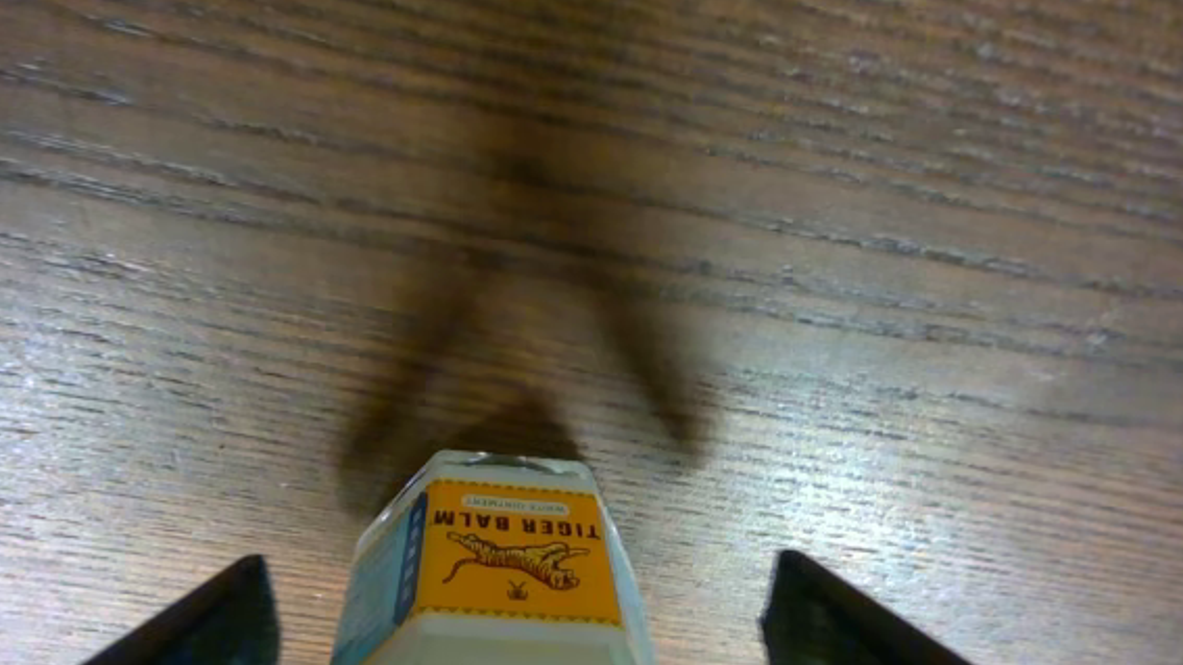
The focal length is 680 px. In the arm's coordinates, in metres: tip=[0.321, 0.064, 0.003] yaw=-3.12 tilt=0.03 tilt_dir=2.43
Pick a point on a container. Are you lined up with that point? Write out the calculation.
Container: at (491, 632)
Spot straight below the gripper: (520, 509)
Error right in the picture ≈ -0.004 m
Error up in the picture ≈ 0.014 m (measured parallel to the ground, though from here the point appears below the landing spot)
Picture right, in the arm's axes = (cos(yaw), sin(yaw)) = (cos(-3.12), sin(-3.12)) = (-1.000, -0.022)
Picture up, in the arm's axes = (-sin(yaw), cos(yaw)) = (0.022, -1.000)
Move = error right × picture right + error up × picture up = -0.004 × (-1.000, -0.022) + 0.014 × (0.022, -1.000) = (0.004, -0.014) m
Goal = tip + move = (0.321, 0.064) + (0.004, -0.014) = (0.325, 0.050) m
Length of the move = √(0.004² + (-0.014)²) = 0.015 m
Lined up (within 0.02 m)? 0.015 < 0.02, so yes
